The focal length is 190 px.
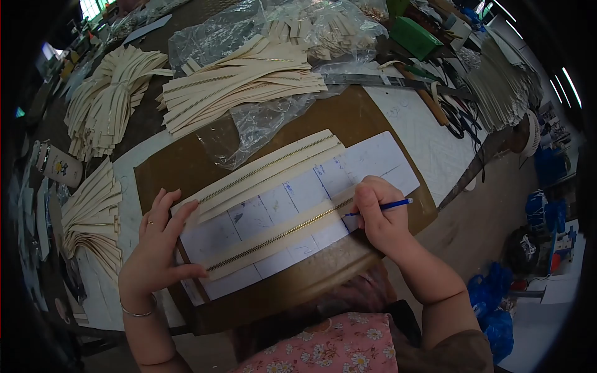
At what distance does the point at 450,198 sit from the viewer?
31.1cm

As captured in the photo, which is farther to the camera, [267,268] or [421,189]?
[421,189]

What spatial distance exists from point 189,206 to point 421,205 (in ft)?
1.20

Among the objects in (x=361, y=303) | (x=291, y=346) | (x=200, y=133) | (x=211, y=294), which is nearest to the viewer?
(x=291, y=346)

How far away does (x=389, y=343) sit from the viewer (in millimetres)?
154

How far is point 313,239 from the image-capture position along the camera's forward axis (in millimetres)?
254

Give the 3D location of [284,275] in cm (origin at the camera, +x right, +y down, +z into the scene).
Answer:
(-2.2, 11.6, 23.9)

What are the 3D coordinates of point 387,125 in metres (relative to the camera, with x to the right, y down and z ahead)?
(0.163, -0.121, 0.319)

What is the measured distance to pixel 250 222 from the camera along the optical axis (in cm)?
25.0

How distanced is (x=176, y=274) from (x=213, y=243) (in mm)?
72

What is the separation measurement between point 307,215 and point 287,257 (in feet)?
0.21

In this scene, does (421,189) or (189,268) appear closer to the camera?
(189,268)

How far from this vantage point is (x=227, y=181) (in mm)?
257

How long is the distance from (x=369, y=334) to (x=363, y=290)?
179 millimetres

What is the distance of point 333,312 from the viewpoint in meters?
0.28

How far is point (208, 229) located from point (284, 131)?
0.605 ft

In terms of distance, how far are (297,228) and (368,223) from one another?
96 millimetres

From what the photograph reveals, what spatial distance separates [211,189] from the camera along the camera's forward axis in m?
0.25

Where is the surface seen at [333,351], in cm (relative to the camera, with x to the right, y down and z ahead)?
(3.9, 19.3, 16.4)

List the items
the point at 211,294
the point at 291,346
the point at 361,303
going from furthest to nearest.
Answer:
the point at 361,303 > the point at 211,294 > the point at 291,346

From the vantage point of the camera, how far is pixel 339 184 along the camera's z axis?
27.5 cm

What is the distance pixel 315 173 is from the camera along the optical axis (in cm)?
27.6
